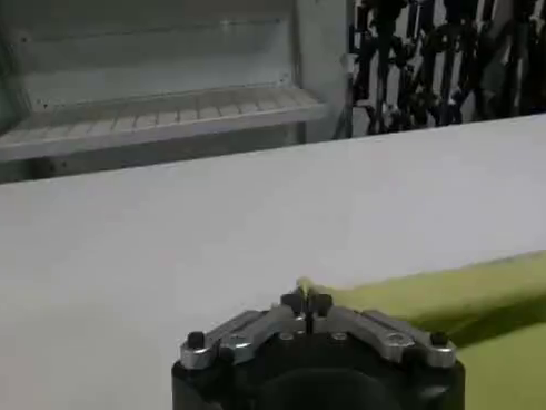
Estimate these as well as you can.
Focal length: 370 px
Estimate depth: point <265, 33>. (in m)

approximately 1.258 meters

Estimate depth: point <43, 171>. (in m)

approximately 1.266 meters

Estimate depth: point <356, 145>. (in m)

approximately 0.573 meters

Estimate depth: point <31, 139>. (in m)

approximately 0.941 meters

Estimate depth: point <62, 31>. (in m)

approximately 1.131 meters

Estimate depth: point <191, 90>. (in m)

approximately 1.283 meters

